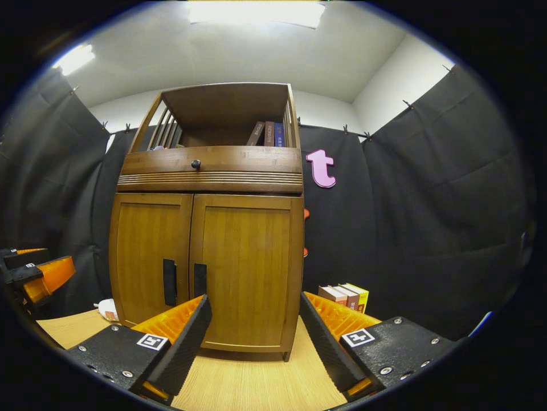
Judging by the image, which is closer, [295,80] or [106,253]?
[106,253]

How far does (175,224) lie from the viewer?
0.441 m

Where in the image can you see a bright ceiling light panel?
[251, 11]

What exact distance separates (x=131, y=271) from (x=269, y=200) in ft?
1.576

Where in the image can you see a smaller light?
(74, 57)

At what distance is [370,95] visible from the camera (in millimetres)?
1827

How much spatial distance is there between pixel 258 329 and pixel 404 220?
103.3 cm

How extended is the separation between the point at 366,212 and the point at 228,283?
3.440ft

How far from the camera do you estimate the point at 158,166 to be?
47.3 centimetres

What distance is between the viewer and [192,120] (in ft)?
2.876

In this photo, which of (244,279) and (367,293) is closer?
(244,279)

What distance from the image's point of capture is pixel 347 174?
1.192 m

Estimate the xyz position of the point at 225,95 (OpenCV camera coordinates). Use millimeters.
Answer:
(-209, -601, 707)

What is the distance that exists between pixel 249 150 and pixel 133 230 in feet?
1.460

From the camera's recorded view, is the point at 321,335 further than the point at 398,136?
No

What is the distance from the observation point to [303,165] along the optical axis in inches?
45.67

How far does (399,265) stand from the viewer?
2.843ft

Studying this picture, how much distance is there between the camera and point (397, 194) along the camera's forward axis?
997 mm

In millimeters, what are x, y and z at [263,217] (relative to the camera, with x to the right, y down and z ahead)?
(-26, 34, 472)
